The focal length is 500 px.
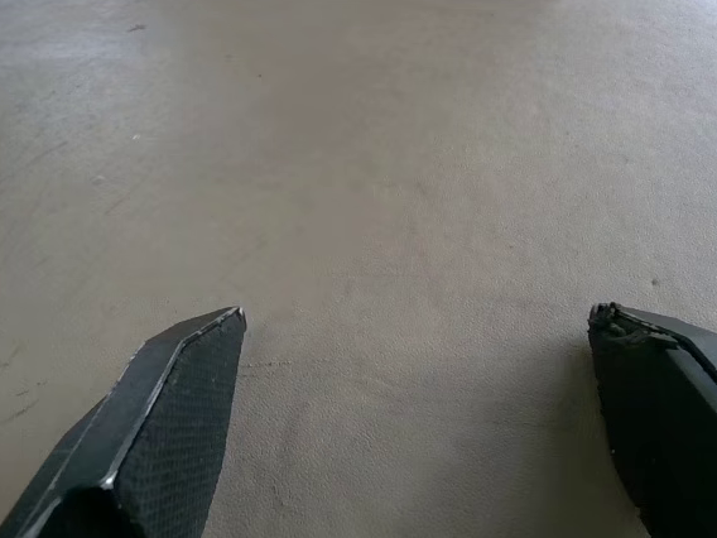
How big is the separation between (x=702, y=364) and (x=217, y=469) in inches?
2.99

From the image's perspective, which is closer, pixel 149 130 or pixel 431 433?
pixel 431 433

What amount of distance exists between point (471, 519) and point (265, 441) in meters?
0.039

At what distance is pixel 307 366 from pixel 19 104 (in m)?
0.171

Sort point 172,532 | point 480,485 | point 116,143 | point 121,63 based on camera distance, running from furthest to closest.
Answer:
point 121,63
point 116,143
point 480,485
point 172,532

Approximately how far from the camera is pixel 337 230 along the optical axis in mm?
126

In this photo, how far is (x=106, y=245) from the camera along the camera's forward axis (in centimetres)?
13.1

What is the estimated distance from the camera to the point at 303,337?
108 mm

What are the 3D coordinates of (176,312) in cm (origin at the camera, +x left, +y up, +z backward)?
(4.2, -1.0, -11.5)

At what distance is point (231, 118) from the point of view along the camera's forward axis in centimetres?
17.0

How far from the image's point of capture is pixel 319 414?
9.6 cm

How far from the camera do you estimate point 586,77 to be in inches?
6.69

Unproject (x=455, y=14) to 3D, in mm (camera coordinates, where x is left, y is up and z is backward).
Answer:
(-42, 110, -215)

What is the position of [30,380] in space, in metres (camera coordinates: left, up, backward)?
(0.069, -0.023, -0.104)

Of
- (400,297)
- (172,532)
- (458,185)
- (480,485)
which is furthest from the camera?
(458,185)

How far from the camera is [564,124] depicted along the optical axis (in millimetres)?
151

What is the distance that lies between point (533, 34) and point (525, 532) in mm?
184

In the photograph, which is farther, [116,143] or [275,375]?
[116,143]

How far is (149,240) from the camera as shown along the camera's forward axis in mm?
131

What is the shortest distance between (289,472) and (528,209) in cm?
8.8

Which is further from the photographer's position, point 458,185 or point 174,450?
point 458,185

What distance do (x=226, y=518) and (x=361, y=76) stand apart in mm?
153

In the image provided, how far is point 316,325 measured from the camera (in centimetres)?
11.0
